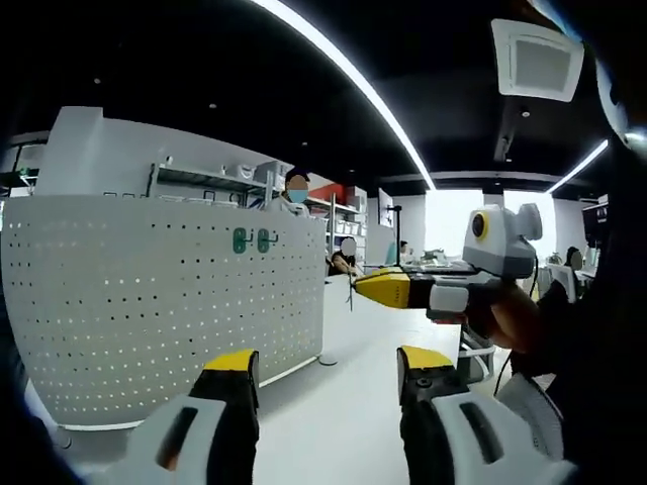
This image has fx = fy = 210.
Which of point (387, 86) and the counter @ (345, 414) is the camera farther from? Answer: Point (387, 86).
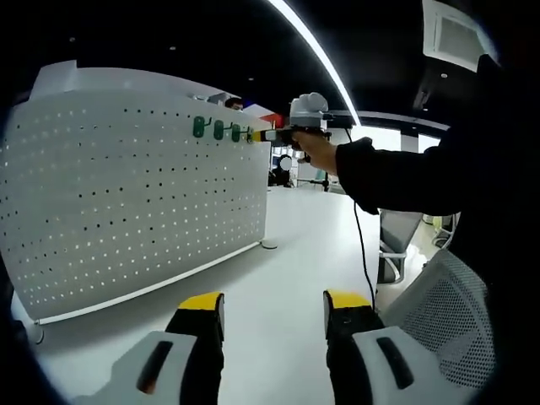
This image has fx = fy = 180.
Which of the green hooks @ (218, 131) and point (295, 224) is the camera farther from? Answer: Point (295, 224).
